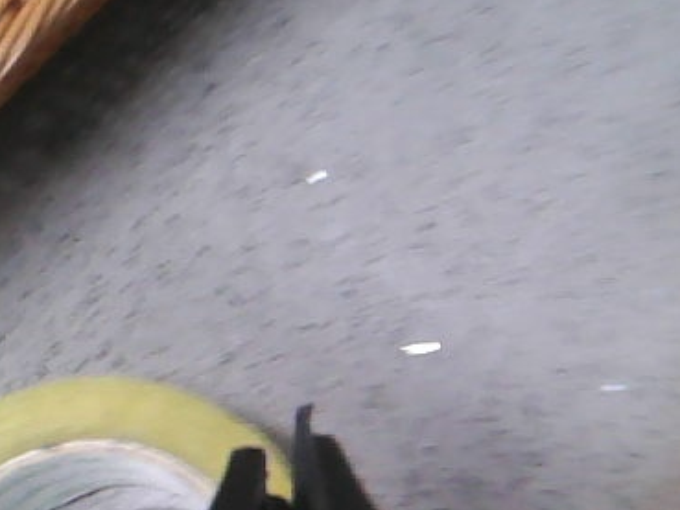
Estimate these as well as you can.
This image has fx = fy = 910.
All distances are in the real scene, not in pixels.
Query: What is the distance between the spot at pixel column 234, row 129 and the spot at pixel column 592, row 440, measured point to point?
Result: ~14 centimetres
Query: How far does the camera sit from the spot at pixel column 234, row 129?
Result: ~28 centimetres
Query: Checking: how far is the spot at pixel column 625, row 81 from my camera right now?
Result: ~29 centimetres
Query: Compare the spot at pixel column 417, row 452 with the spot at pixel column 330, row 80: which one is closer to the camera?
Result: the spot at pixel column 417, row 452
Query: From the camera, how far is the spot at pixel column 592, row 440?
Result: ~25 centimetres
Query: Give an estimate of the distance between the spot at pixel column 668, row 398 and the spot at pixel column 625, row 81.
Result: ~10 centimetres
